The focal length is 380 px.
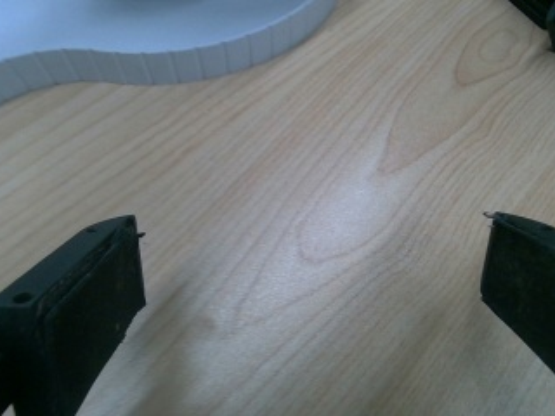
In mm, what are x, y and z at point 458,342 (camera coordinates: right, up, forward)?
(50, -37, 104)

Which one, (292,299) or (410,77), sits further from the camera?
(410,77)

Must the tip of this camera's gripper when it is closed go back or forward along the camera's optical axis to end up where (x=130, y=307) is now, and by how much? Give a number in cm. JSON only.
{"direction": "back", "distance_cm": 2.9}

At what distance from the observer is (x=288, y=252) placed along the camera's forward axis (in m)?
0.116

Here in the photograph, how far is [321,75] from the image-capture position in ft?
0.503

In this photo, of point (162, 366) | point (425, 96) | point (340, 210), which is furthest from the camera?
point (425, 96)

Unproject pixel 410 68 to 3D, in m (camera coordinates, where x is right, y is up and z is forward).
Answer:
(0.055, 0.058, 0.155)

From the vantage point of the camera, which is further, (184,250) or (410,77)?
(410,77)

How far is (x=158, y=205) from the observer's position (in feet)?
0.408

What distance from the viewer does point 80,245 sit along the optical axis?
0.238ft

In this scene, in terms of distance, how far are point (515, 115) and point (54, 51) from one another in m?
0.176

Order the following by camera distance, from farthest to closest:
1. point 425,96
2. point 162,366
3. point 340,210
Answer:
point 425,96 > point 340,210 > point 162,366

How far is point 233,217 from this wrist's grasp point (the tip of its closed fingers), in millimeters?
24

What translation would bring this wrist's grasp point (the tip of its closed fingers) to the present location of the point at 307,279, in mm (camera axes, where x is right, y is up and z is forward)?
(1, -14, -1)

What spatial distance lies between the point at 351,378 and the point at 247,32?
5.00 inches

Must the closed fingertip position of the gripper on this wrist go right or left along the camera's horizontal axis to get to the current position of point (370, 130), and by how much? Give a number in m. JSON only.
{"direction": "right", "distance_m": 0.026}

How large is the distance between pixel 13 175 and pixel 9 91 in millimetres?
38

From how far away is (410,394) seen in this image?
0.320 feet

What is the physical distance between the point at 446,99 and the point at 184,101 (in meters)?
0.102

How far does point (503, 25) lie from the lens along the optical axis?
16.9 cm

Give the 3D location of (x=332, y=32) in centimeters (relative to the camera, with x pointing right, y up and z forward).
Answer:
(2.4, 7.8, 16.6)

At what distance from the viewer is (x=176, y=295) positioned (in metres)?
0.110

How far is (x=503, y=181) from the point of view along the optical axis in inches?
5.09

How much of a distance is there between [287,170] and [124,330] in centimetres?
7.4

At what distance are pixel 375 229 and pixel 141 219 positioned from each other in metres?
0.076

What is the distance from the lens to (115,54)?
0.140 meters
